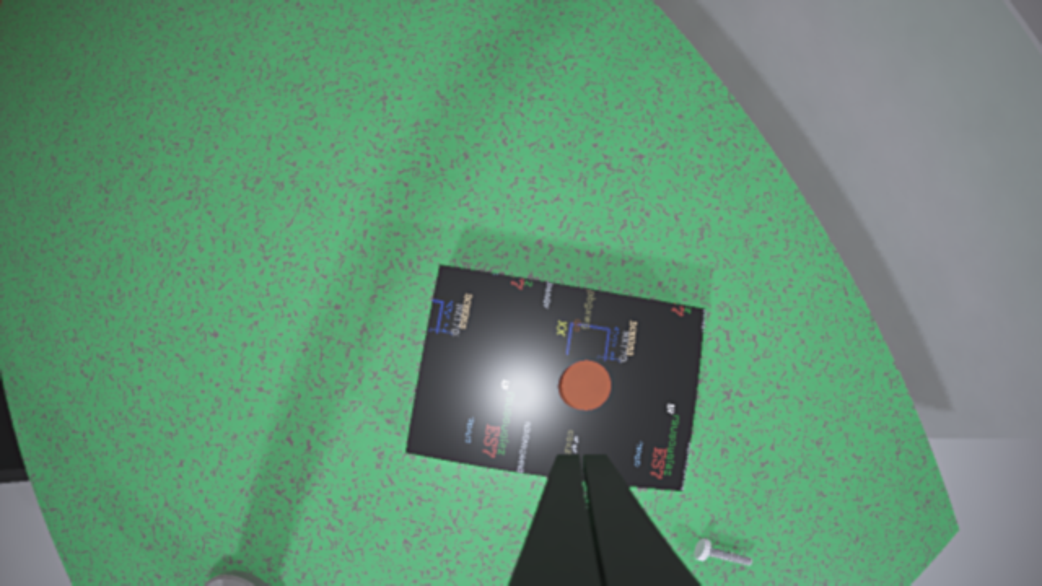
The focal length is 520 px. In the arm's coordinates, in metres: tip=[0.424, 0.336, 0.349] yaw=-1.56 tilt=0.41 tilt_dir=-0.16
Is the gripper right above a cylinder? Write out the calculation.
Cylinder: pixel (585, 384)
Going straight down, the gripper lands at: (526, 419)
Error right in the picture: about 0.040 m
Error up in the picture: about 0.026 m
Picture right, in the arm's axes = (cos(yaw), sin(yaw)) = (cos(-1.56), sin(-1.56)) = (0.011, -1.000)
Picture up, in the arm's axes = (-sin(yaw), cos(yaw)) = (1.000, 0.011)
Move = error right * picture right + error up * picture up = 0.040 * (0.011, -1.000) + 0.026 * (1.000, 0.011) = (0.026, -0.040) m
Goal = tip + move = (0.424, 0.336) + (0.026, -0.040) = (0.450, 0.296) m
Distance to move = sqrt(0.026^2 + (-0.040)^2) = 0.048 m
Lined up (within 0.02 m)? 0.048 >= 0.02, so no
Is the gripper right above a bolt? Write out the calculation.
Bolt: pixel (718, 554)
Going straight down, the gripper lands at: (526, 419)
Error right in the picture: about 0.171 m
Error up in the picture: about -0.126 m
Picture right, in the arm's axes = (cos(yaw), sin(yaw)) = (cos(-1.56), sin(-1.56)) = (0.011, -1.000)
Picture up, in the arm's axes = (-sin(yaw), cos(yaw)) = (1.000, 0.011)
Move = error right * picture right + error up * picture up = 0.171 * (0.011, -1.000) + (-0.126) * (1.000, 0.011) = (-0.124, -0.172) m
Goal = tip + move = (0.424, 0.336) + (-0.124, -0.172) = (0.300, 0.164) m
Distance to move = sqrt((-0.124)^2 + (-0.172)^2) = 0.212 m
Lined up (within 0.02 m)? 0.212 >= 0.02, so no
